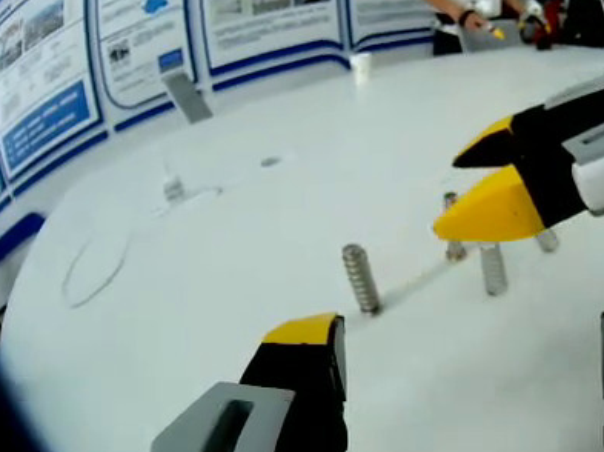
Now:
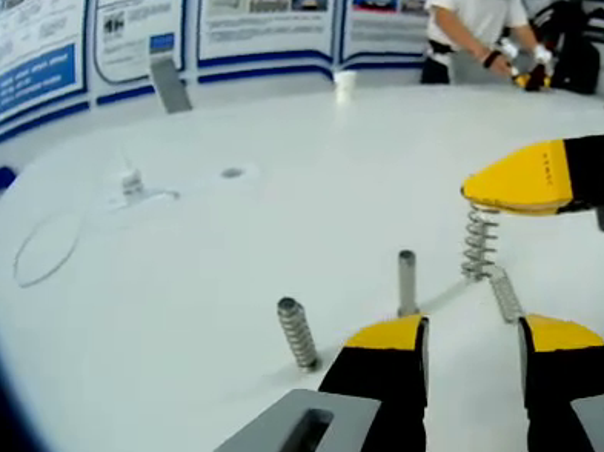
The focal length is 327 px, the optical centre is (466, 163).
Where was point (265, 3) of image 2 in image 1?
[267, 3]
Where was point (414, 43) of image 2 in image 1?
[421, 18]
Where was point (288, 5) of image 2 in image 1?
[290, 1]
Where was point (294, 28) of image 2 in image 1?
[300, 22]
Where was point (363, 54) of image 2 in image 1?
[373, 36]
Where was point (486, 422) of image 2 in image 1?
[534, 338]
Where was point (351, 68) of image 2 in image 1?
[364, 50]
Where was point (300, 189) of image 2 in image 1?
[338, 164]
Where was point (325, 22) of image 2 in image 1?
[330, 11]
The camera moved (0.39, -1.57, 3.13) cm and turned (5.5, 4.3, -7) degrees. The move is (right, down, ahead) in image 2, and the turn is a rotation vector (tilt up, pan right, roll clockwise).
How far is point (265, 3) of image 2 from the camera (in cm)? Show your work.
Same point in image 1: (267, 3)
Lens distortion: too large to triangulate
Estimated depth ~ 158.8 cm
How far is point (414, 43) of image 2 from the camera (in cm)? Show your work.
Same point in image 1: (421, 18)
Lens distortion: too large to triangulate
Estimated depth ~ 253.6 cm
